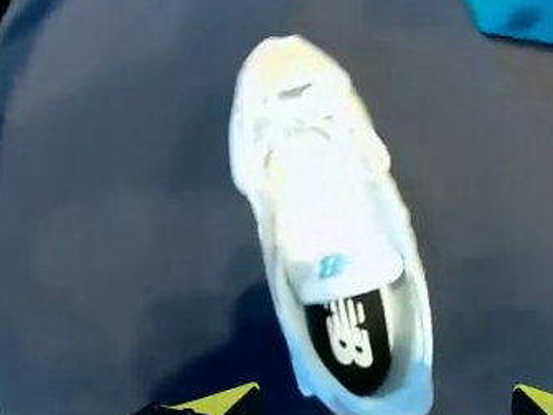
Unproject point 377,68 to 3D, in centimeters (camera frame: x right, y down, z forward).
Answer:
(8.7, -13.6, 30.7)

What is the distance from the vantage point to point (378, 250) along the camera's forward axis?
17.3cm

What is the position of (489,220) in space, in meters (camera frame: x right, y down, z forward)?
(0.192, 0.008, 0.275)

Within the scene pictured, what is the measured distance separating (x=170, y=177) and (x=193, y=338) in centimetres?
13.0

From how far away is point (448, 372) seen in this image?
24.7 cm

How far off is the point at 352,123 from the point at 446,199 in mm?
136

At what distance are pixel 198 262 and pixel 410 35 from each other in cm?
29.8

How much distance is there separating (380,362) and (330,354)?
35mm

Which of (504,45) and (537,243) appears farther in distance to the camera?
(504,45)

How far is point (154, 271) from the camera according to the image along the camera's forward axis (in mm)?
272

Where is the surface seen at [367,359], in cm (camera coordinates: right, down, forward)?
(5.9, 10.4, 21.6)

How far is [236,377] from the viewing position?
0.830 ft

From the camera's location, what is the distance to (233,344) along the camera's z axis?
0.849 ft

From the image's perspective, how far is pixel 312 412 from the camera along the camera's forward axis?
245mm

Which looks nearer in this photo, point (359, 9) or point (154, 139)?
point (154, 139)

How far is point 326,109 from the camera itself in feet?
0.674

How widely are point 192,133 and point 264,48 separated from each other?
96 mm

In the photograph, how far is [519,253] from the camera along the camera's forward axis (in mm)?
267

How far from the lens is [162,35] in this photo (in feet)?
1.051

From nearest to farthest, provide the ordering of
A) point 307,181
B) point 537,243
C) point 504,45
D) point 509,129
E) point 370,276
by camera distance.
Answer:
point 370,276, point 307,181, point 537,243, point 509,129, point 504,45

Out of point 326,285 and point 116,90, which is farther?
point 116,90

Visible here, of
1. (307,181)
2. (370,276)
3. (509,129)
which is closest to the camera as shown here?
(370,276)

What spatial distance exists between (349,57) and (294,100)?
13.7 cm
